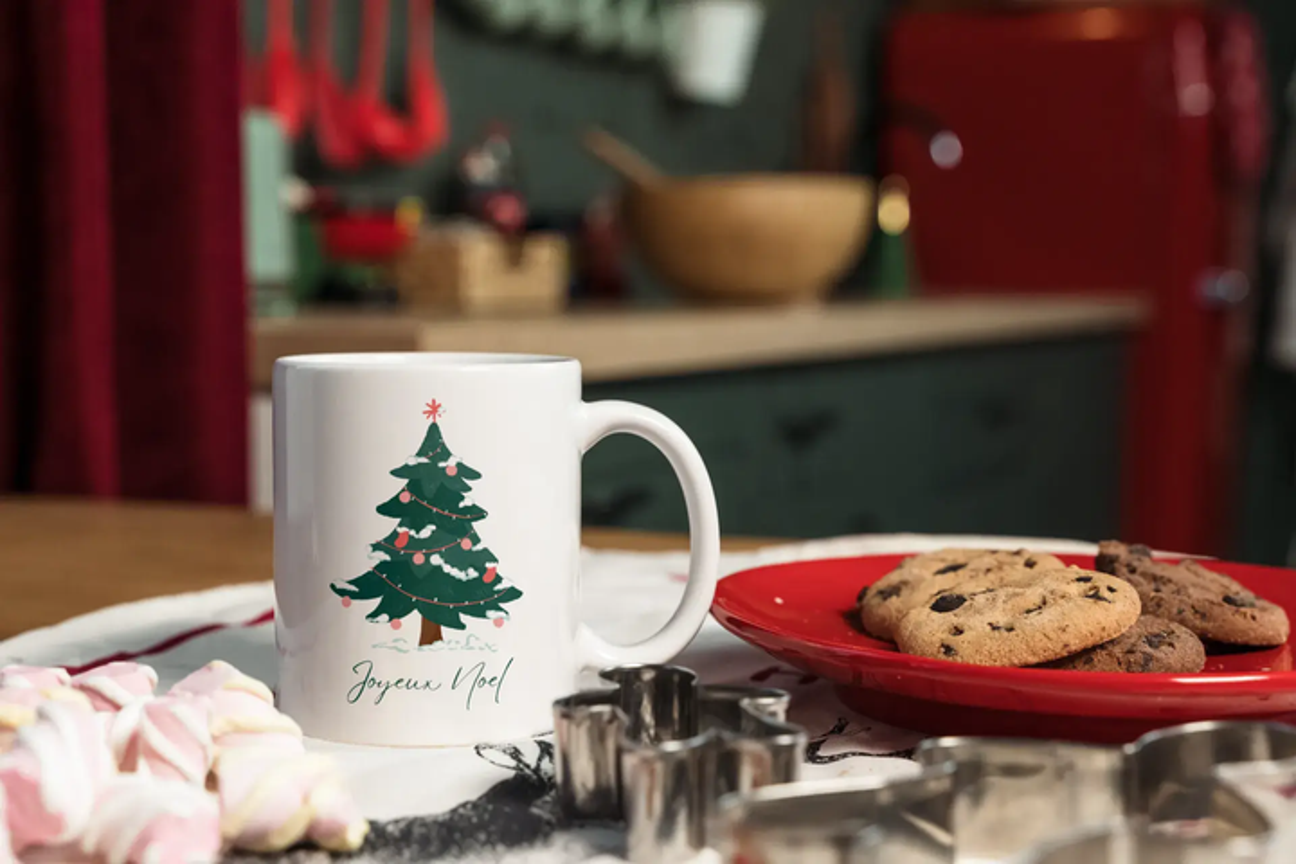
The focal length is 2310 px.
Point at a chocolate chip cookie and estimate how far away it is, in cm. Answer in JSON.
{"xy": [1019, 618], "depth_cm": 65.5}
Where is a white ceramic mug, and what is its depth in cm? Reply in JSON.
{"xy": [447, 544], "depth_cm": 64.7}
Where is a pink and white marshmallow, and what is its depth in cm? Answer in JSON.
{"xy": [285, 801], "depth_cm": 55.4}
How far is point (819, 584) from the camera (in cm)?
78.3
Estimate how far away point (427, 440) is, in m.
0.651
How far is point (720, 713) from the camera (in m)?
0.591
